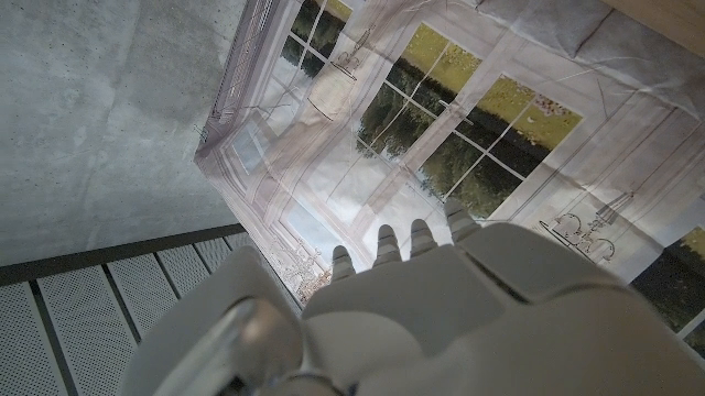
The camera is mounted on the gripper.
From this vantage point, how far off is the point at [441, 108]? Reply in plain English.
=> Looking through the camera, the point at [441, 108] is about 496 mm away.
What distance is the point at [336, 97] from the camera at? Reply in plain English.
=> The point at [336, 97] has a depth from the camera of 619 mm.
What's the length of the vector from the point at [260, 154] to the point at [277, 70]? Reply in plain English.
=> Between the point at [260, 154] and the point at [277, 70], the distance is 244 mm.
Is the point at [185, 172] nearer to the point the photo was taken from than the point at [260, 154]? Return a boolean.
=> False
